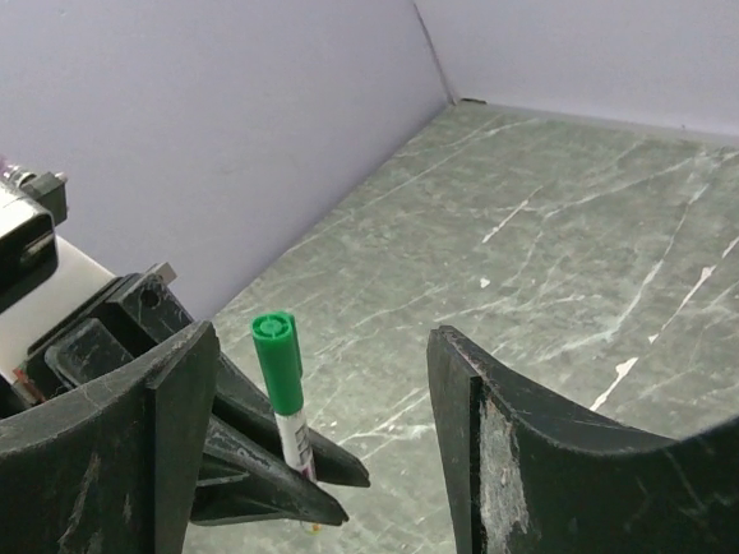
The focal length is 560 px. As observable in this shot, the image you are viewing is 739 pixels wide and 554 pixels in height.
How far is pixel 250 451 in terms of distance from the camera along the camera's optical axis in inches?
8.20

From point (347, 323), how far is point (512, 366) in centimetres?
21.5

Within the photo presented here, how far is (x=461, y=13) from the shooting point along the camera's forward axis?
788 millimetres

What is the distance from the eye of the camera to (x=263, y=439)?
0.711ft

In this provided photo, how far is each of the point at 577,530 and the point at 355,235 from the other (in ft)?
2.412

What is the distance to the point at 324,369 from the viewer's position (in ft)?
2.078

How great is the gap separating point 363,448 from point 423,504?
0.087 metres

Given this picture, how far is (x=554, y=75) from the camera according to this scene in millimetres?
745

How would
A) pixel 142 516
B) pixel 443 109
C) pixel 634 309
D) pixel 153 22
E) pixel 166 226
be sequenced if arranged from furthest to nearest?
1. pixel 443 109
2. pixel 166 226
3. pixel 153 22
4. pixel 634 309
5. pixel 142 516

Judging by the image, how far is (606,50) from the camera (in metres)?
0.655

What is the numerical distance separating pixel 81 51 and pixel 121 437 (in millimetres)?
669

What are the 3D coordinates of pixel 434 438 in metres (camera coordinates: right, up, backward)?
(0.059, -0.148, -0.513)

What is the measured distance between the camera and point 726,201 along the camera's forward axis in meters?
0.552

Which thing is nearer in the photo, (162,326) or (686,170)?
(162,326)

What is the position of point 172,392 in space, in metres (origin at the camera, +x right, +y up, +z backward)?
(-0.038, -0.023, -0.107)

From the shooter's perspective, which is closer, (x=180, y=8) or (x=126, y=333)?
(x=126, y=333)

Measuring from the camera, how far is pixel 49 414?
0.085 m

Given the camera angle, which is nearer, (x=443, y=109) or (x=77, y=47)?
(x=77, y=47)

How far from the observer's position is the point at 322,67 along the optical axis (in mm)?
793

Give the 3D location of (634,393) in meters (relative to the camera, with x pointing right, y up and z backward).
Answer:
(0.216, -0.095, -0.461)

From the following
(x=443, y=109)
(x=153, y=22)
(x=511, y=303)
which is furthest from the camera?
(x=443, y=109)

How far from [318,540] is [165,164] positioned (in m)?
0.492

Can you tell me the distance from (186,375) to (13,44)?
63.7 cm
